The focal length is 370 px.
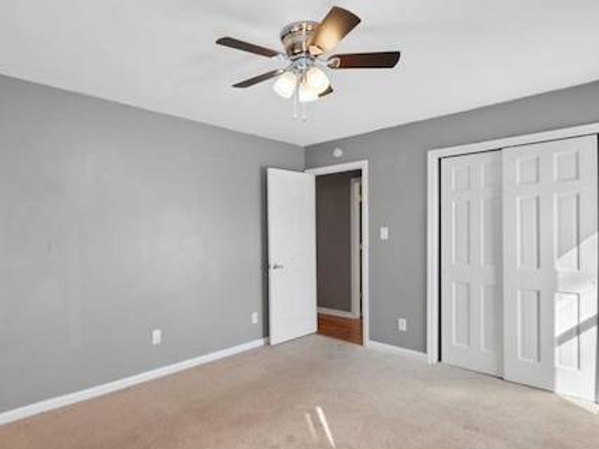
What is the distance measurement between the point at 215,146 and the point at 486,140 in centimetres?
256

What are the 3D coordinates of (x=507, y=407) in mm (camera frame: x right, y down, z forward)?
(1521, 1361, 2931)

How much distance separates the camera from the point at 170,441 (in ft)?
7.39

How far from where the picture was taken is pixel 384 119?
12.6ft

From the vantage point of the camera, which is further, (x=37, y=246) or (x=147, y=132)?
(x=147, y=132)

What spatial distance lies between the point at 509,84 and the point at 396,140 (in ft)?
3.97

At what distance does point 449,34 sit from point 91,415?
3.41 meters

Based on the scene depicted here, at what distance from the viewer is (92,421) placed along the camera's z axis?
96.0 inches

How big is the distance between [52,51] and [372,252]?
3.42 metres

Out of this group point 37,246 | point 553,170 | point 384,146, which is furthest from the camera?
point 384,146

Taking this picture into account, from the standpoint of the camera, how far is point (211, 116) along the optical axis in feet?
11.5

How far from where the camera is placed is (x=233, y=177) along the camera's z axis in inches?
158

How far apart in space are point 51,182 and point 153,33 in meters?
1.44

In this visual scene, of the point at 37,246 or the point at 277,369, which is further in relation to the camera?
the point at 277,369

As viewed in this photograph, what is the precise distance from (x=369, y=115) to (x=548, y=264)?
77.3 inches

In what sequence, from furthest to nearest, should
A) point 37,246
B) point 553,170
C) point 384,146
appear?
point 384,146, point 553,170, point 37,246

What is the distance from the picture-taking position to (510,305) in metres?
3.41

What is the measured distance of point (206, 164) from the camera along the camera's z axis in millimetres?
3736

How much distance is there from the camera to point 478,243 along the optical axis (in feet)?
11.9

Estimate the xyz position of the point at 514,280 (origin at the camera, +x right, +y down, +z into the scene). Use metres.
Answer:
(1.80, 0.48, 3.39)

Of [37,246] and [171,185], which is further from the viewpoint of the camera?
[171,185]

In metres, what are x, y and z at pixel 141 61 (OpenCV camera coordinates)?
(-1.03, -1.06, 2.32)

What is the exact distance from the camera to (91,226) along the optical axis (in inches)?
112
